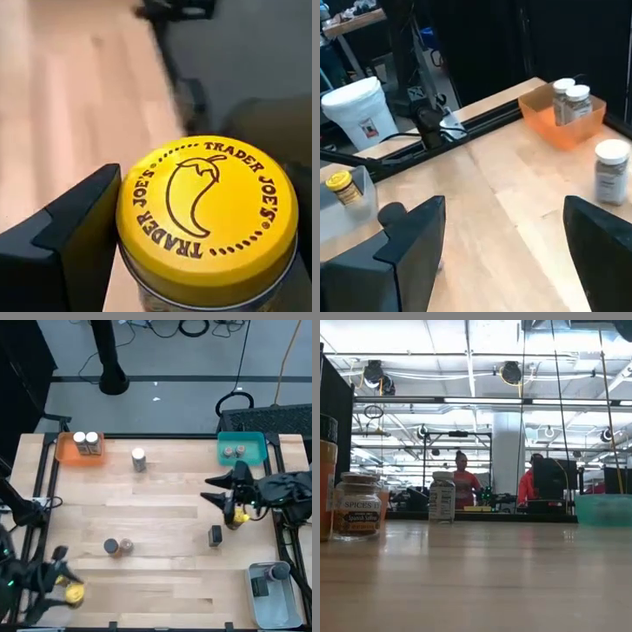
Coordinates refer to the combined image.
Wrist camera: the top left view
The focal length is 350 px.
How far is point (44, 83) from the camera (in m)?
0.476
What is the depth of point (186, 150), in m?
0.097
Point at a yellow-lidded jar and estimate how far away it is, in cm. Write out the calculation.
Location: (204, 221)
Edges: (116, 221), (297, 221)
Size in the image = 297 − 116 = 181 px
True size ≈ 4.4 cm
Depth = focal length × true size / size in the image = 350 × 4.4 / 181 = 8.5 cm
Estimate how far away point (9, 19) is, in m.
0.542
